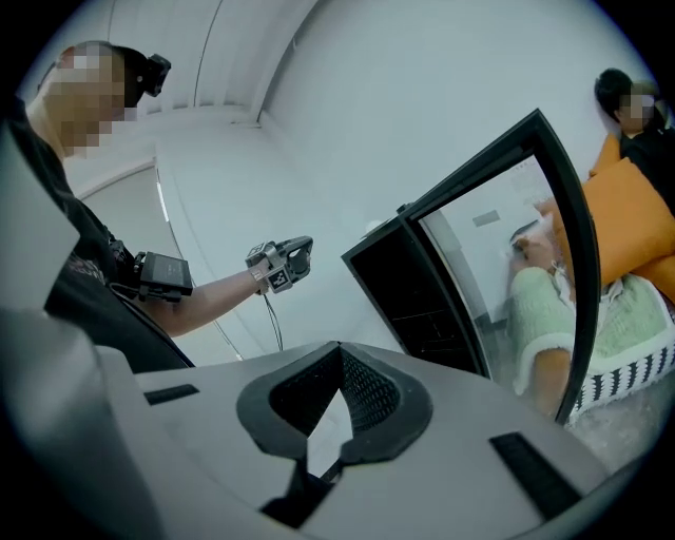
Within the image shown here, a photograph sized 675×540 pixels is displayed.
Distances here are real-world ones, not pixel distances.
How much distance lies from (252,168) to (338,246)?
898 mm

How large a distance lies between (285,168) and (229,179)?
48.7 cm

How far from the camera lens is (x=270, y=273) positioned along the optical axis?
14.95 inches

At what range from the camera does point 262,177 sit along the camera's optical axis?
1.028m

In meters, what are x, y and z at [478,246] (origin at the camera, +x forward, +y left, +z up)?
(0.280, -0.301, 0.044)

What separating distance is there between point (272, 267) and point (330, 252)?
74.6 cm

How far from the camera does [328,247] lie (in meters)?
1.123

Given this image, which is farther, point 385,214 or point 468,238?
point 385,214

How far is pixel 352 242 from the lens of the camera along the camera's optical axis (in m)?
1.237

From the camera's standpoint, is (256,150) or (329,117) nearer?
(329,117)

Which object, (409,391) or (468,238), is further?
(468,238)

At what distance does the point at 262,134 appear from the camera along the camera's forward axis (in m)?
1.215

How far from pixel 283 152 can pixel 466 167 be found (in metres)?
1.580

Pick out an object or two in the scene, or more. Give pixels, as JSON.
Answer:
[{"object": "open fridge", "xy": [412, 302]}]

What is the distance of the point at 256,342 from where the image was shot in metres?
0.682

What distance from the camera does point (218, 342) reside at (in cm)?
64.8

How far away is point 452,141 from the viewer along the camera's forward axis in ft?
1.897

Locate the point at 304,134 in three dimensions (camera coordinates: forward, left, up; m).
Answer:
(1.089, 0.288, 1.098)
